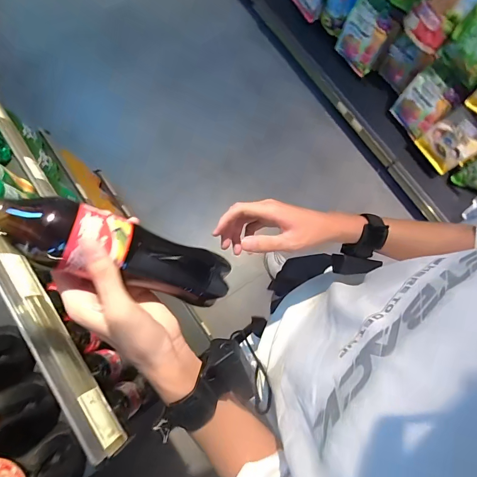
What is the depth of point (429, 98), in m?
1.359
